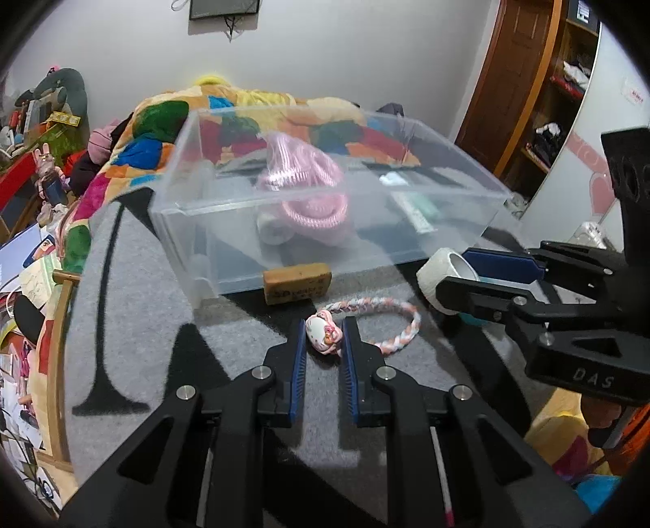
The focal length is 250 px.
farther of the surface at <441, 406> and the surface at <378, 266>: The surface at <378, 266>.
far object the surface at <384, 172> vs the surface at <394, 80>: The surface at <394, 80>.
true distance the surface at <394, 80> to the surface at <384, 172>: 1803 mm.
